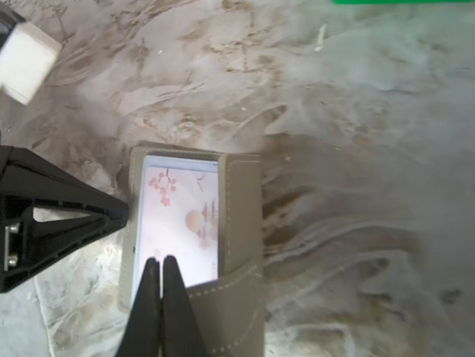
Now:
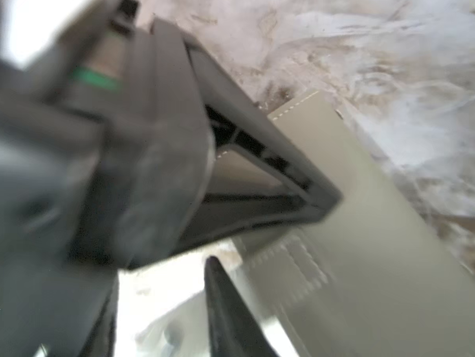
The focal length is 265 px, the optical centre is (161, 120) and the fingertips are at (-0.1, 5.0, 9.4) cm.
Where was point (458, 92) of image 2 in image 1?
[231, 125]
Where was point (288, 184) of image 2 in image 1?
[93, 213]
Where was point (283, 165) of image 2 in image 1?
[80, 205]
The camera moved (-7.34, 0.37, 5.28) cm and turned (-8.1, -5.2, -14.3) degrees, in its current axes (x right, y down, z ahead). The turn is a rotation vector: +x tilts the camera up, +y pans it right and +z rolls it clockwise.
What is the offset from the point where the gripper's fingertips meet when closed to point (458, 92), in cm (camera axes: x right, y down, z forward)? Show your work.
In image 1: (231, 125)
Lens distortion: small
With the camera's turn undone = (231, 125) rotated by (8.1, 5.2, 14.3) degrees = (259, 108)
Shift in x = 259 − 458 = -199 px
Pixels from centre = 259 − 161 = 98 px
Depth = (focal length × move right − pixels from centre × move ahead) / shift = (265 × (-7.34) − 98 × 5.28) / (-199) = (-1945.1 − 517.44) / (-199) = -2462.54 / (-199) = 12.4 cm
Right of the camera = (x − centre x) × depth / focal length = (458 − 161) × 12.4 / 265 = 13.9 cm
Down from the camera = (y − centre y) × depth / focal length = (92 − 120) × 12.4 / 265 = -1.3 cm
Offset = (right, down, depth) − fingertips = (13.9, -1.3, 12.4) − (-0.1, 5.0, 9.4) = (14.0, -6.3, 3.0) cm
Between the fingers? no
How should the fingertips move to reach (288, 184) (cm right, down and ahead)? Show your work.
In image 1: (93, 213)
Lens distortion: small
With the camera's turn undone = (93, 213) rotated by (8.1, 5.2, 14.3) degrees = (105, 156)
Shift in x = 105 − 288 = -183 px
Pixels from centre = 105 − 161 = -56 px
Depth = (focal length × move right − pixels from centre × move ahead) / shift = (265 × (-7.34) − (-56) × 5.28) / (-183) = (-1945.1 − (-295.68)) / (-183) = -1649.42 / (-183) = 9.0 cm
Right of the camera ≈ 4.3 cm
Down from the camera ≈ 2.0 cm
Offset = (right, down, depth) − fingertips = (4.3, 2.0, 9.0) − (-0.1, 5.0, 9.4) = (4.4, -3.0, -0.4) cm
Between the fingers? no
